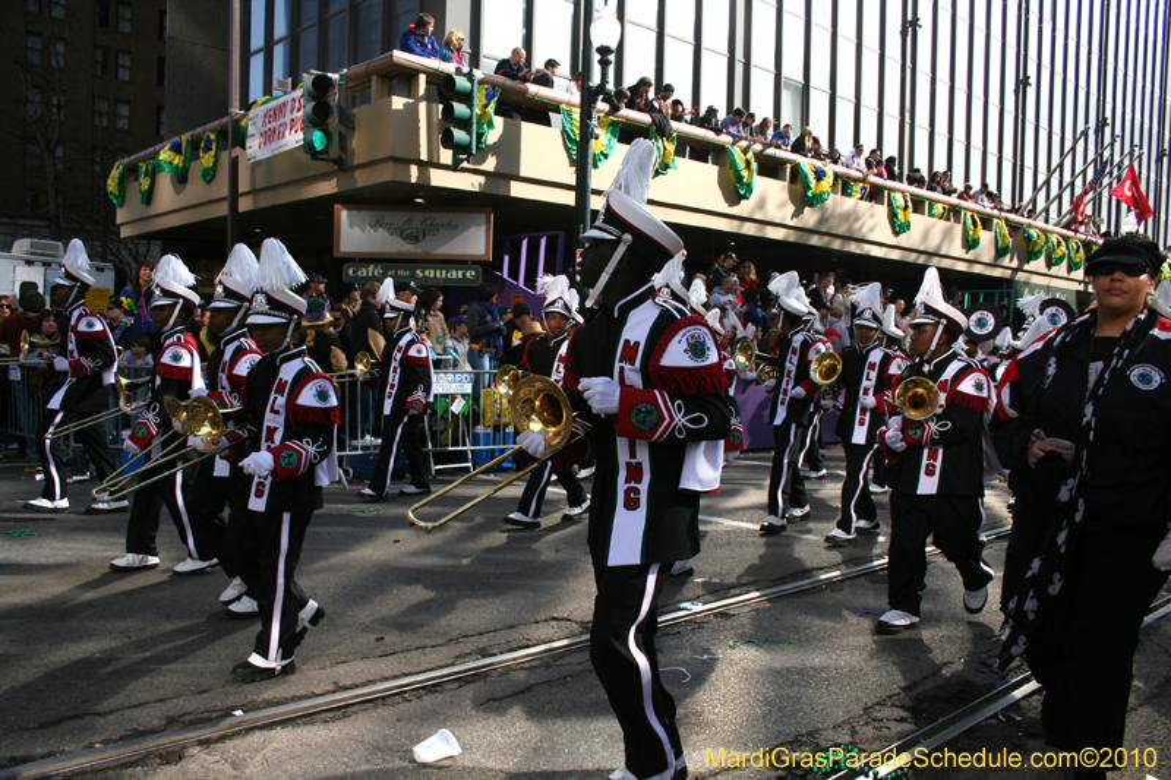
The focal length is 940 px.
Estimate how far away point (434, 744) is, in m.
3.688
